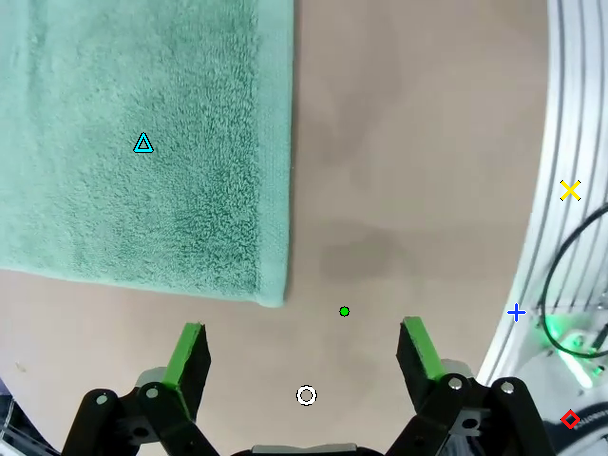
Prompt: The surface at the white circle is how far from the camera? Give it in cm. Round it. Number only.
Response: 24

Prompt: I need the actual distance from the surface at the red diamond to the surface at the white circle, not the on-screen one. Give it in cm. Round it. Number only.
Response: 31

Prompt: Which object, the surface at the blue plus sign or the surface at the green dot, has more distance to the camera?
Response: surface at the blue plus sign

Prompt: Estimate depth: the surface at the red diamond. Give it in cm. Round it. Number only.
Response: 26

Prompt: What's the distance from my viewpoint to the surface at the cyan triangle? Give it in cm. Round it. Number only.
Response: 18

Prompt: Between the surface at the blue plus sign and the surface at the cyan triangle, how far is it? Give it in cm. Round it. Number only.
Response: 42

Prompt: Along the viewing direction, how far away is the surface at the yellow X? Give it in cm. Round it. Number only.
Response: 29

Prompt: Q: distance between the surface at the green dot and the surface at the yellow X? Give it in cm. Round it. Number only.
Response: 29

